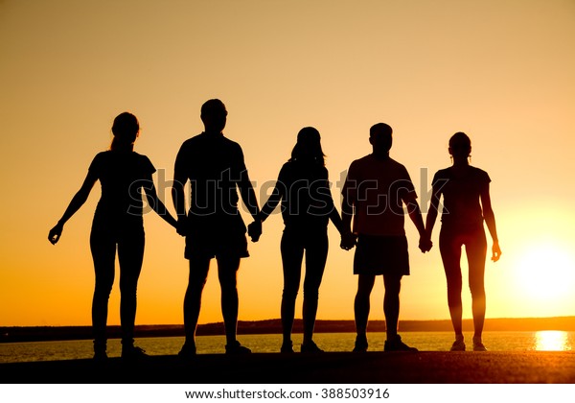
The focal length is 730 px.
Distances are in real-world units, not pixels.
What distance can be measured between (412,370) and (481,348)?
10.9 ft

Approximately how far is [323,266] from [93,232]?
2.82m

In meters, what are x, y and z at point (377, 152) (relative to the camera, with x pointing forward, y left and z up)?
(9.58, -1.18, 0.65)

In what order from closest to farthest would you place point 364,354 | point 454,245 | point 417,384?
point 417,384
point 364,354
point 454,245

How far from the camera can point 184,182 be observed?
8391 mm

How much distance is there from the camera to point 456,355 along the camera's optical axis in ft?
26.6

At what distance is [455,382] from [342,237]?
11.9 feet

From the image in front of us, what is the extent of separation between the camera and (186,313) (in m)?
8.29

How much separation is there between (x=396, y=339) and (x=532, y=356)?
1872mm

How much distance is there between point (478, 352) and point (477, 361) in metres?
1.04

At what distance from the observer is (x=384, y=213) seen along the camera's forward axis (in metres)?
9.52

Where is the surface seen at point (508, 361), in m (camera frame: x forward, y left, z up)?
(7.55, -2.29, -1.65)

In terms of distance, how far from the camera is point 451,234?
32.7 ft

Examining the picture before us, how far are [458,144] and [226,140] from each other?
349 centimetres

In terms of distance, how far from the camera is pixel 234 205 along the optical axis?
834cm

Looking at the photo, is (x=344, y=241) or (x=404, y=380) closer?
(x=404, y=380)

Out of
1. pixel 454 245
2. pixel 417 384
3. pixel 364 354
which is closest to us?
pixel 417 384

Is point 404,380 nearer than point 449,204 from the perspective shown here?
Yes

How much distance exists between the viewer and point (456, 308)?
32.9ft

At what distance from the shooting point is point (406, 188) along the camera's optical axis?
9664 millimetres

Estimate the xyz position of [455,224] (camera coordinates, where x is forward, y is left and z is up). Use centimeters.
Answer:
(998, -230, -31)

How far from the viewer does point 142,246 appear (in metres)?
8.29

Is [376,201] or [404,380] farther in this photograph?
[376,201]
